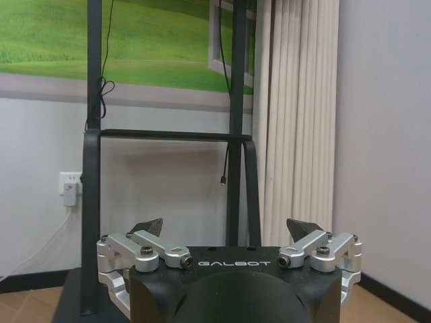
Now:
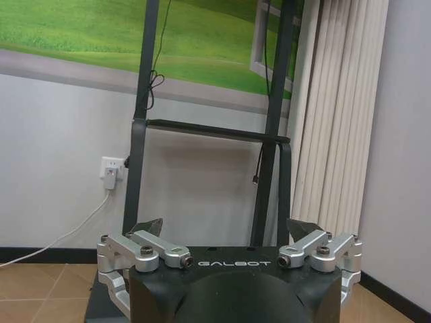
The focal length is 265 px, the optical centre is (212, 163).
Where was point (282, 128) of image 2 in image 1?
[246, 126]
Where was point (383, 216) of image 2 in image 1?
[354, 204]
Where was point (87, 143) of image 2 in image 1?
[41, 160]
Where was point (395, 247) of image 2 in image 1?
[367, 235]
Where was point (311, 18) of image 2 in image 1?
[265, 12]
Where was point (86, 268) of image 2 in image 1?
[52, 292]
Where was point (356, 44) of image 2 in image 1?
[312, 35]
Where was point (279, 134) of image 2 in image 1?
[243, 132]
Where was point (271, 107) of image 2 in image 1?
[233, 104]
